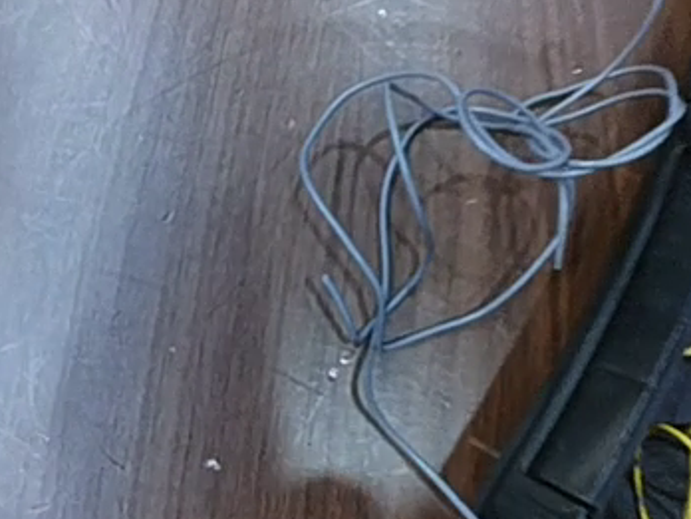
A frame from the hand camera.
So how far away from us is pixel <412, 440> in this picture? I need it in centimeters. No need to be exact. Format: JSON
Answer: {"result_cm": 17}
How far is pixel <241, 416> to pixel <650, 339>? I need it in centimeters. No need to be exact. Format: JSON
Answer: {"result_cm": 10}
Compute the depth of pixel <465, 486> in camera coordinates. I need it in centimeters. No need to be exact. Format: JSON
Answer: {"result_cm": 17}
